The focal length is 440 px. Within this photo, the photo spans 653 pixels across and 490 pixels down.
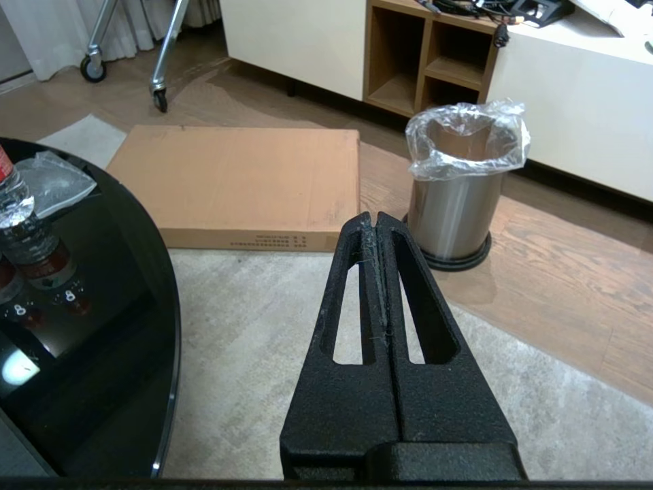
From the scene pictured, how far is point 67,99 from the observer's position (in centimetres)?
172.5

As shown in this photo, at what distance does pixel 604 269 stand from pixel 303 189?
2.526 ft

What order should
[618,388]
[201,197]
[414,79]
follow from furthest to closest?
[414,79], [201,197], [618,388]

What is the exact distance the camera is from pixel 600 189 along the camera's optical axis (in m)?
1.256

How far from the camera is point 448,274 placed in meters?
1.059

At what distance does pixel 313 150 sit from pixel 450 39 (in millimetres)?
501

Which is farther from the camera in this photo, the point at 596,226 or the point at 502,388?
the point at 596,226

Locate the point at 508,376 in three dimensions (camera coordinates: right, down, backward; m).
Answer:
(0.361, 0.262, -0.868)

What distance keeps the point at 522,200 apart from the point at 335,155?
54.3 centimetres

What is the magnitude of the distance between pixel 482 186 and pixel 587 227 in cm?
45.8

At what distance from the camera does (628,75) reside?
3.025 ft

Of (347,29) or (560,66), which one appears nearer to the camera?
(560,66)

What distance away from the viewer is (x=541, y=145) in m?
1.138

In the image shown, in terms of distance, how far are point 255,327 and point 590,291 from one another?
0.771 m

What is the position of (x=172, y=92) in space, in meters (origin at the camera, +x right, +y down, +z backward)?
(-0.598, -0.588, -1.741)

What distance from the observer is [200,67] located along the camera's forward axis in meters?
1.881

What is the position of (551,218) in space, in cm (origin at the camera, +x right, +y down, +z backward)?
(60.6, -7.0, -118.1)

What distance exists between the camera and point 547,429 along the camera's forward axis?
79.0cm

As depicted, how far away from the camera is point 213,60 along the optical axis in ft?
6.292

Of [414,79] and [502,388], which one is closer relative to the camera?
[502,388]

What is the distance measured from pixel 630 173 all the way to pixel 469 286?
472 mm

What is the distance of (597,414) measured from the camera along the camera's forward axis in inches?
31.84

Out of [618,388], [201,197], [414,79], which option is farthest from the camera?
[414,79]
